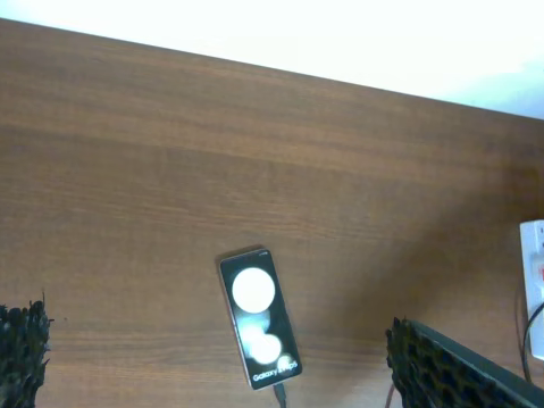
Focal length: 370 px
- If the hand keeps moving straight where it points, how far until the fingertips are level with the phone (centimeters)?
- 30 cm
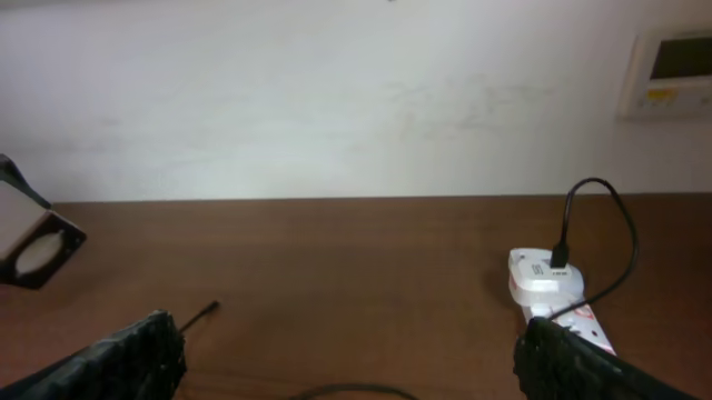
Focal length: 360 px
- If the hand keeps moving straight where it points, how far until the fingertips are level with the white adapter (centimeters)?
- 23 cm
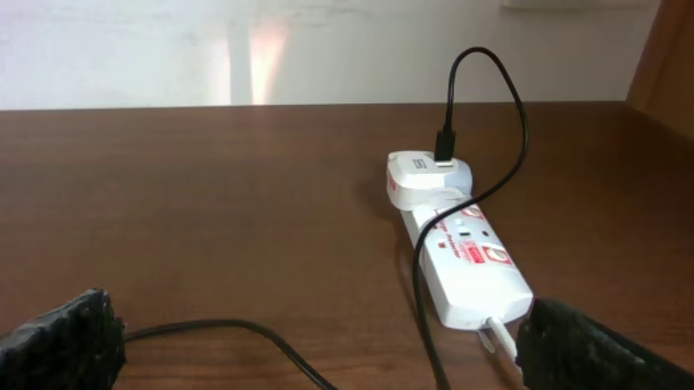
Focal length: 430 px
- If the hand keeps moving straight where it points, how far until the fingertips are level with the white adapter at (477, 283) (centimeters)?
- 16 cm
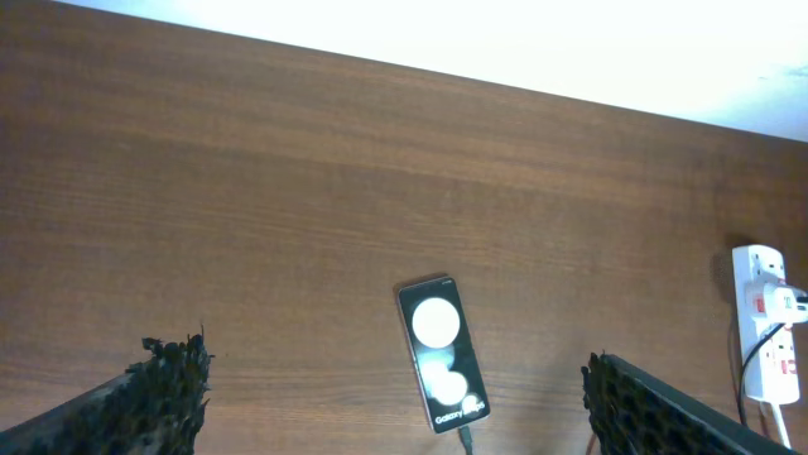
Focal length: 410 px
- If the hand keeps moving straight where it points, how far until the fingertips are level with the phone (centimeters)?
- 28 cm
